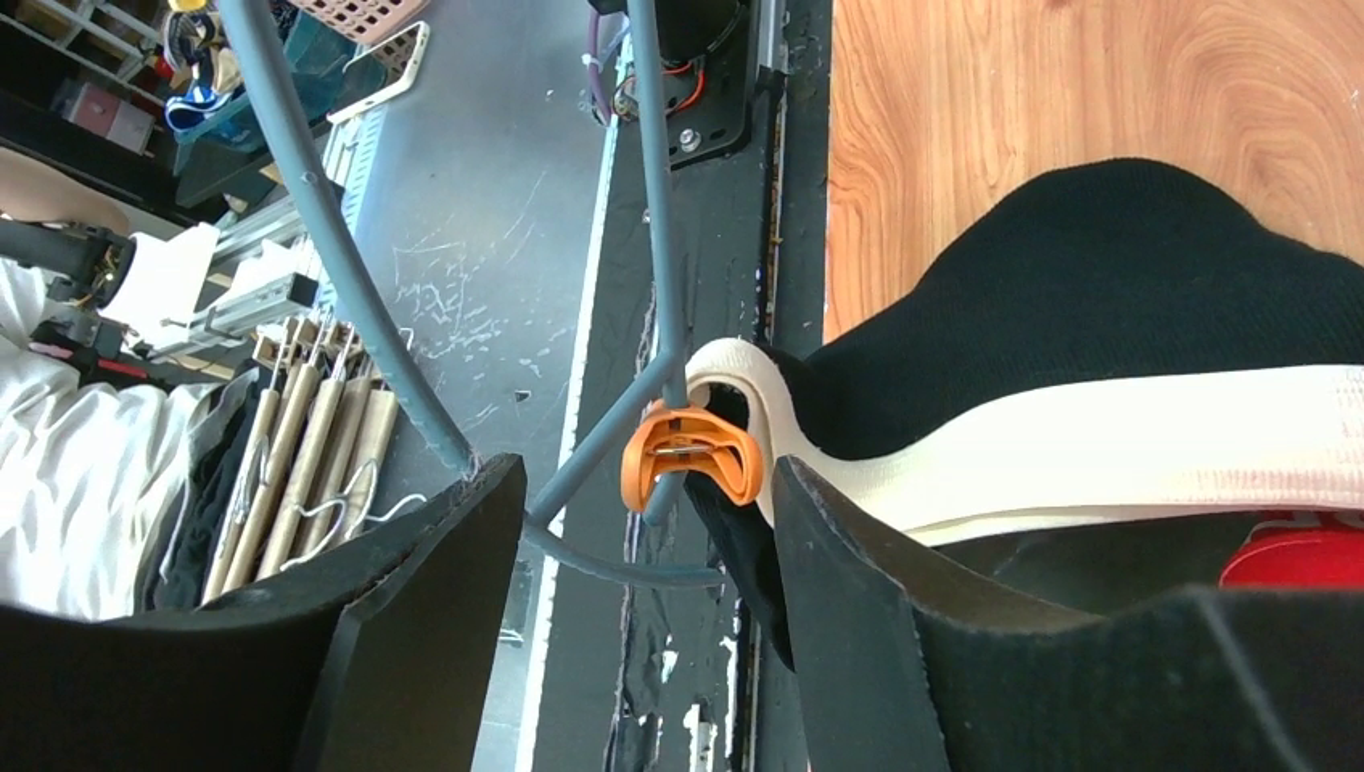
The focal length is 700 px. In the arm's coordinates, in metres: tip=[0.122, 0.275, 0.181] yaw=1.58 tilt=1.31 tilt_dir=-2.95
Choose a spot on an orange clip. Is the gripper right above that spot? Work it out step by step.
Orange clip: pixel (692, 459)
Where the gripper would land: (902, 564)
Error right in the image ≈ -0.011 m
Error up in the image ≈ 0.013 m
Image right, in the arm's axes = (cos(yaw), sin(yaw)) = (cos(1.58), sin(1.58)) = (-0.009, 1.000)
Image up, in the arm's axes = (-sin(yaw), cos(yaw)) = (-1.000, -0.009)
Move = error right × image right + error up × image up = -0.011 × (-0.009, 1.000) + 0.013 × (-1.000, -0.009) = (-0.013, -0.011) m
Target = tip + move = (0.122, 0.275) + (-0.013, -0.011) = (0.109, 0.264) m
Length of the move = √((-0.013)² + (-0.011)²) = 0.017 m
Lined up (within 0.02 m)? 0.017 < 0.02, so yes
